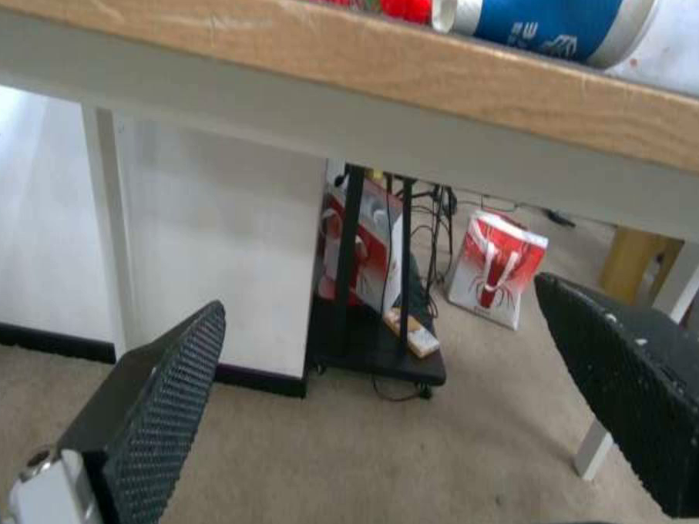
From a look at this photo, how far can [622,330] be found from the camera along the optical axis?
0.083 m

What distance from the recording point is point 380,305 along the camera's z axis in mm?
1183

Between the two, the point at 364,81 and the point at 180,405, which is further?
the point at 364,81

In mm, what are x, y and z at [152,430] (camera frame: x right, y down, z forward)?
(-41, 27, 78)

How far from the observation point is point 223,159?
2.654 ft

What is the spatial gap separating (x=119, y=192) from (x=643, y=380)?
0.881 m

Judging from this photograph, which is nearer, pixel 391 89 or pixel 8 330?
pixel 391 89

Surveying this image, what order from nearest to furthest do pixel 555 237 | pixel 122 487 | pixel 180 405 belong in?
pixel 122 487
pixel 180 405
pixel 555 237

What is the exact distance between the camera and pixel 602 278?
2.038 m

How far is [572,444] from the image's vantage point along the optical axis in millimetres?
1091

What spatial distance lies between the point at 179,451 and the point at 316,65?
0.111 m

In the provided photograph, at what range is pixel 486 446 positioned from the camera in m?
1.023

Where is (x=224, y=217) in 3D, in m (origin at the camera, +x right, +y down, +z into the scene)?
(-0.281, -0.074, 0.853)

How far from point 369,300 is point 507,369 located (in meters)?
0.530

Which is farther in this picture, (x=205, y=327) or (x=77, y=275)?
(x=77, y=275)

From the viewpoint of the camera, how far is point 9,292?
91.0 centimetres

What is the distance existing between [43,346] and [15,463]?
279mm

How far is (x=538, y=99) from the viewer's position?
5.89 inches

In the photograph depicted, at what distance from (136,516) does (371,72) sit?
0.130 meters

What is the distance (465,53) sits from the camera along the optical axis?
14.5 cm

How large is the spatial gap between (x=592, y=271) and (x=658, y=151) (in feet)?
7.831

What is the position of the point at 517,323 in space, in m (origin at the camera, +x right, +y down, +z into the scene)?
(0.699, 0.193, 1.559)

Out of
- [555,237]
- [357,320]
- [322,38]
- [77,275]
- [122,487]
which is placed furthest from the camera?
[555,237]
